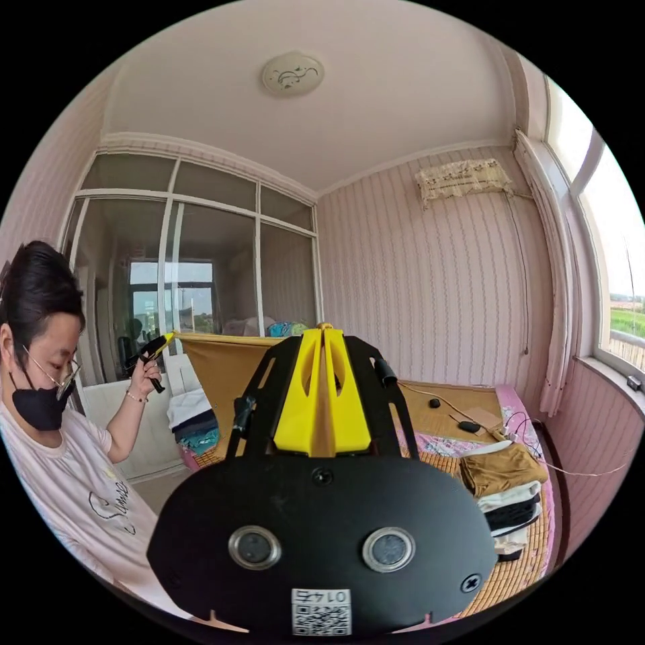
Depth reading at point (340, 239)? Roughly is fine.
2.2 m

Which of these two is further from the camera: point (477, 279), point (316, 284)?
point (316, 284)

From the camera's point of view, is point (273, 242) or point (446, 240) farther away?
point (273, 242)

